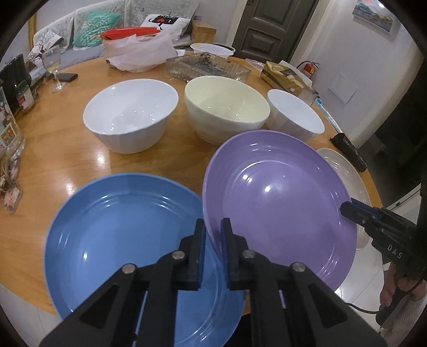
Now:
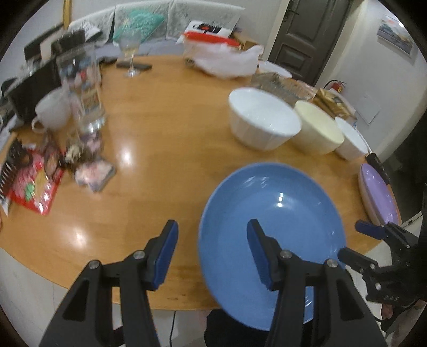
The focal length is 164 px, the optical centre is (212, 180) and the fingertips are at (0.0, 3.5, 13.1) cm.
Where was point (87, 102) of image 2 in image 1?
[5, 137]
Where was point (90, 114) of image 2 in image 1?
[11, 145]
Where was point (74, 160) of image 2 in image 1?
[2, 189]
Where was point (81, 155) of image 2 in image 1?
[5, 184]
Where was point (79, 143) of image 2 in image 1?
[5, 173]
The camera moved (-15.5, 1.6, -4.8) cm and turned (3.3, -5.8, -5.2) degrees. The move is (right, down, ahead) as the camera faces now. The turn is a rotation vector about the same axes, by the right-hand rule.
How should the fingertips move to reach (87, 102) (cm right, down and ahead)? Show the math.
Match in image 1: (5, 137)
Lens distortion: too large to triangulate
Estimated depth: about 17.1 cm
Right of the camera: about -18.8 cm
Down from the camera: about -11.7 cm
From the fingertips = (right, down, depth) - fingertips = (-18.8, -11.7, 17.1) - (0.0, 3.5, 13.1) = (-18.8, -15.2, 4.0) cm
Between the fingers? no
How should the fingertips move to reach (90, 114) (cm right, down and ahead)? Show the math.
Match in image 1: (11, 145)
Lens distortion: too large to triangulate
Estimated depth: about 19.0 cm
Right of the camera: about -19.4 cm
Down from the camera: about -10.4 cm
From the fingertips = (right, down, depth) - fingertips = (-19.4, -10.4, 19.0) - (0.0, 3.5, 13.1) = (-19.4, -13.9, 5.9) cm
Between the fingers? no
